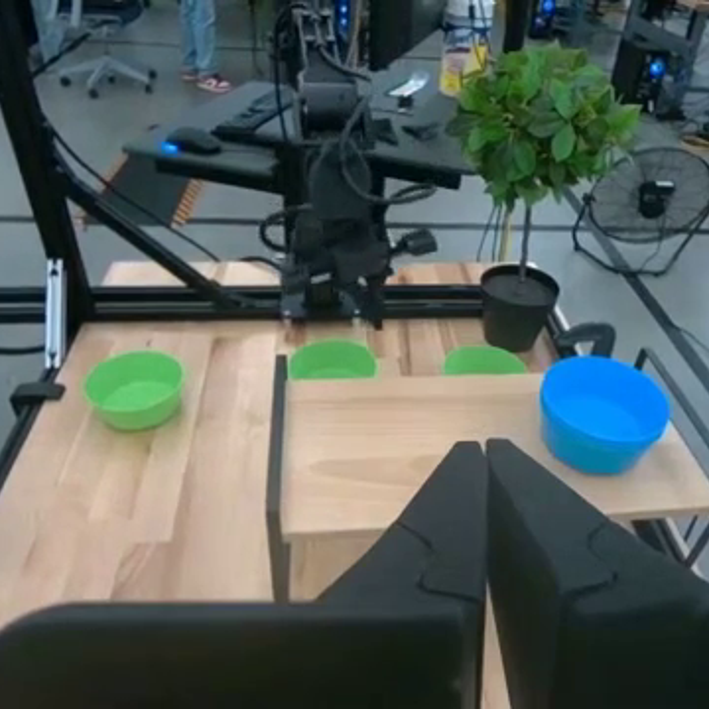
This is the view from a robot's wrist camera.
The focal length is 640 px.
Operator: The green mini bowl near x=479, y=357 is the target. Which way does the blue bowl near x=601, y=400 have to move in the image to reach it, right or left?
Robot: Left
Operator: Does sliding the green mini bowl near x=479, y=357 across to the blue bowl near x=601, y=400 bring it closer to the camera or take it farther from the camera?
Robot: Closer
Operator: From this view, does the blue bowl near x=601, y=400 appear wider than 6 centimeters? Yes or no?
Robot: Yes
